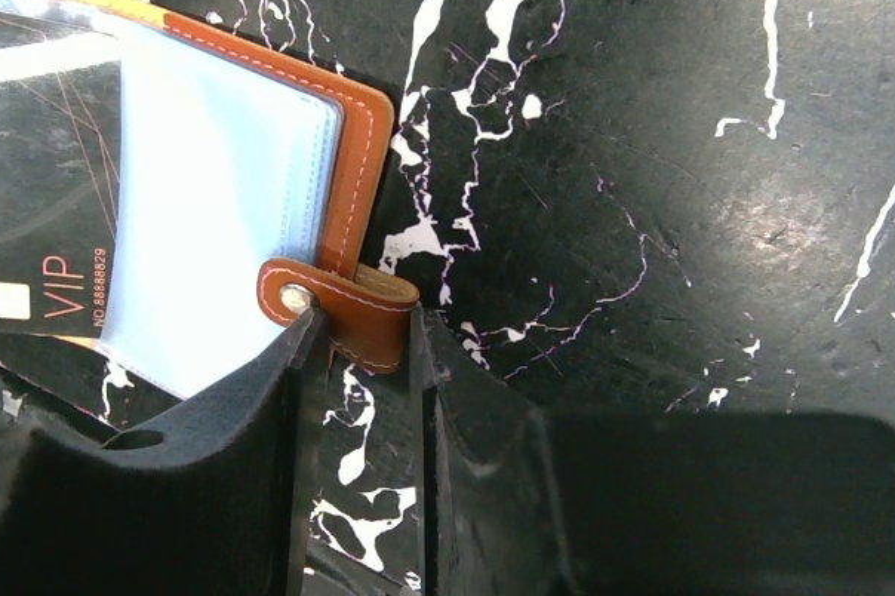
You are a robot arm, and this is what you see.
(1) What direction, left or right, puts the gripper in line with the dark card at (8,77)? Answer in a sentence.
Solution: For the dark card at (8,77), it's left.
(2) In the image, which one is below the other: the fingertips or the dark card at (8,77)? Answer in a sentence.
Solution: The fingertips appear below the dark card at (8,77) in the image.
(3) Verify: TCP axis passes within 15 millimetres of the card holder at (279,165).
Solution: no
